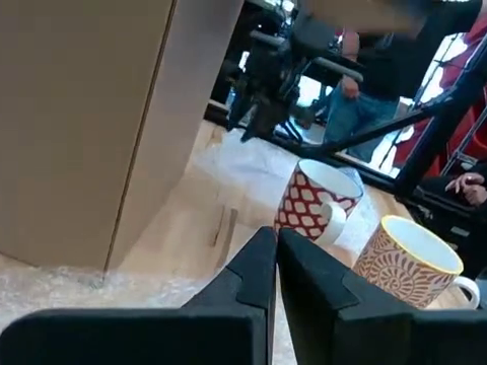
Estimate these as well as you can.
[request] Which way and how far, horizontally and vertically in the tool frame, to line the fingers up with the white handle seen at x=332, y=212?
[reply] 7.7cm to the right, 8.8cm down.
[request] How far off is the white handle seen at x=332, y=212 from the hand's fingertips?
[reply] Approx. 24.7cm.
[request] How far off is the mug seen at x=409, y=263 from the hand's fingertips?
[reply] Approx. 23.2cm.
